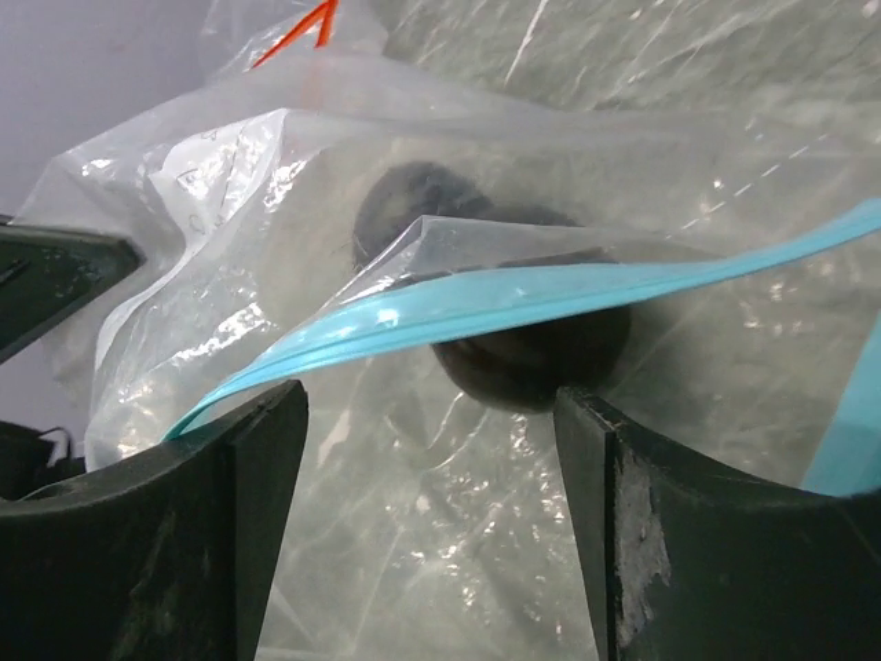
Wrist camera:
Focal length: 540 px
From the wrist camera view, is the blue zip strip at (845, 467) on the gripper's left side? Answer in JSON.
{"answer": false}

